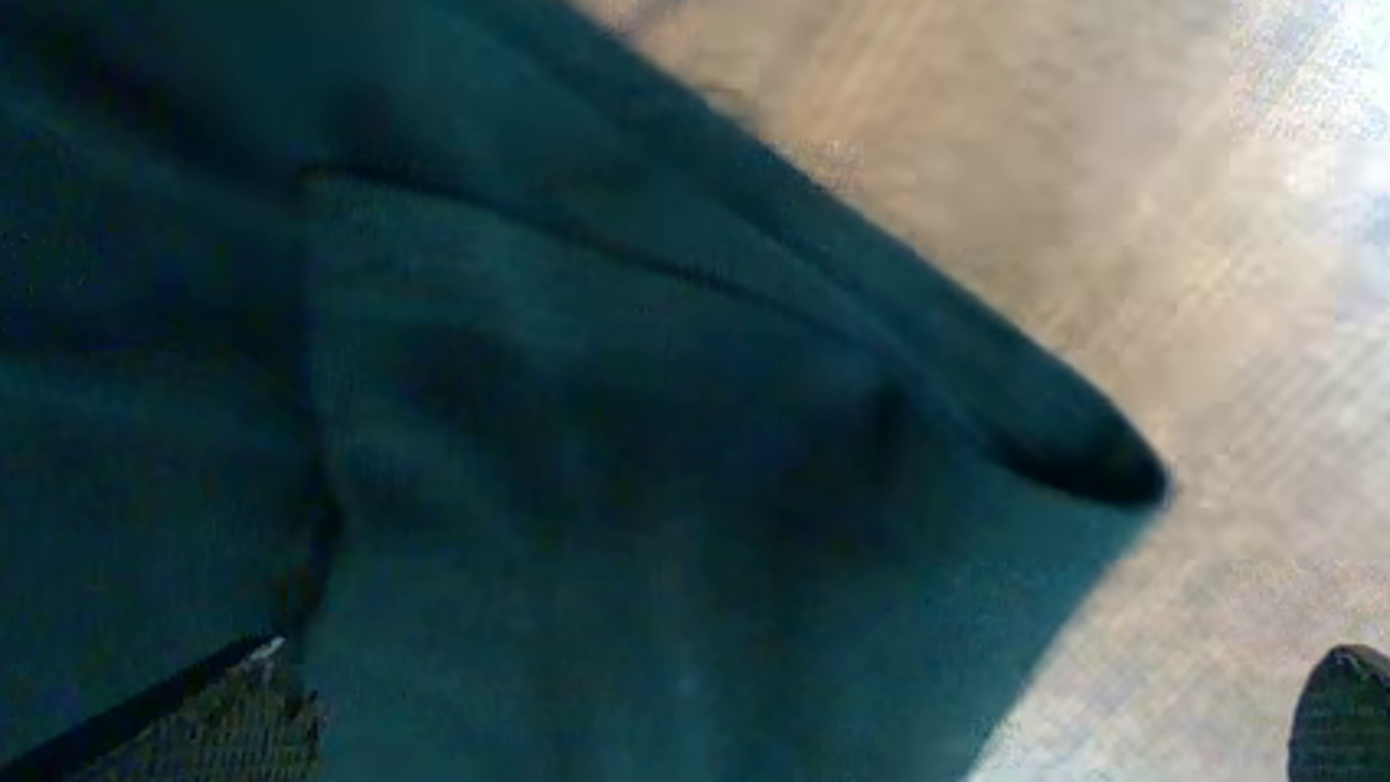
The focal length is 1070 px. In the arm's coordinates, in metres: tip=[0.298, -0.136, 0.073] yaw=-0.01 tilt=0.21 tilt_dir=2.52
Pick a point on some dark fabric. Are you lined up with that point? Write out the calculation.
Dark fabric: at (282, 263)
Going straight down, the gripper lands at: (892, 371)
Gap right in the picture ≈ -0.107 m
Gap up in the picture ≈ 0.013 m
Picture right, in the arm's axes = (cos(yaw), sin(yaw)) = (cos(-0.01), sin(-0.01)) = (1.000, -0.010)
Picture up, in the arm's axes = (-sin(yaw), cos(yaw)) = (0.010, 1.000)
Move = gap right * picture right + gap up * picture up = -0.107 * (1.000, -0.010) + 0.013 * (0.010, 1.000) = (-0.107, 0.014) m
New position = tip + move = (0.298, -0.136) + (-0.107, 0.014) = (0.191, -0.122) m
Distance to move = sqrt((-0.107)^2 + 0.014^2) = 0.108 m
Lined up (within 0.02 m)? 0.108 >= 0.02, so no
